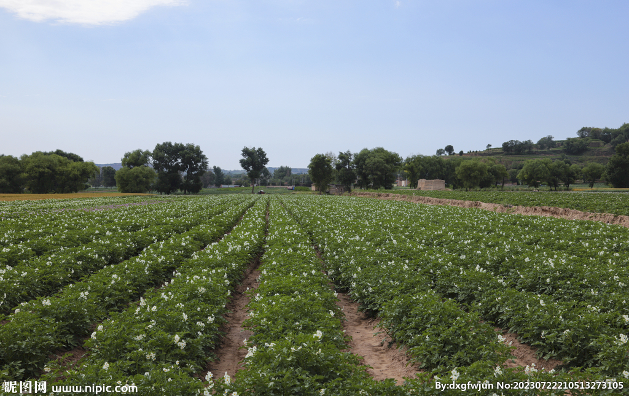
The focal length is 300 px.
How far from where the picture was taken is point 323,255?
13.3 meters

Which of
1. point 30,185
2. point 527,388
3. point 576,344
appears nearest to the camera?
point 527,388

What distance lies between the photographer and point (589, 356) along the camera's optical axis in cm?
496

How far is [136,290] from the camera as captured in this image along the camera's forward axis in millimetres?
8484

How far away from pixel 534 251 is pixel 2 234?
21680mm

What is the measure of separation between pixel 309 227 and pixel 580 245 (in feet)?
41.2

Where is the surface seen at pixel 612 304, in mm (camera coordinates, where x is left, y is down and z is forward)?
(-5960, 2124, 6086)

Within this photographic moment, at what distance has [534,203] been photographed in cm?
3155

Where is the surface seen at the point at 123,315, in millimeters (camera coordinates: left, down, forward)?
(3843, 2357, 6117)

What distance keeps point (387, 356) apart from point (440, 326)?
145cm

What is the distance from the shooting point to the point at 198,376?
524 centimetres

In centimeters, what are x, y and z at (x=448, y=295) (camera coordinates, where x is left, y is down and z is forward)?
(-370, 270, 841)

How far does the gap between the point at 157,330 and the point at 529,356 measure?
6.85 m

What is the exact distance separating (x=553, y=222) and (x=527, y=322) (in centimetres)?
1404

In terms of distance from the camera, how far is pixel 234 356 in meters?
6.25

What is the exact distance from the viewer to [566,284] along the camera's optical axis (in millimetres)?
7172

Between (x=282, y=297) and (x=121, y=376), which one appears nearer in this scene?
(x=121, y=376)

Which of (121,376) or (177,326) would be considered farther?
(177,326)

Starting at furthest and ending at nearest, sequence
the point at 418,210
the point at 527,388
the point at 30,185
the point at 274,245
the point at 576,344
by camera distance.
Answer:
the point at 30,185 → the point at 418,210 → the point at 274,245 → the point at 576,344 → the point at 527,388

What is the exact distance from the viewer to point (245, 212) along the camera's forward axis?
3188cm

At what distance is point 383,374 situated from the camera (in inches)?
221

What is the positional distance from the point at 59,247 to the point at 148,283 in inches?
225

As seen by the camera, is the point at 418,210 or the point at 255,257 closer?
the point at 255,257
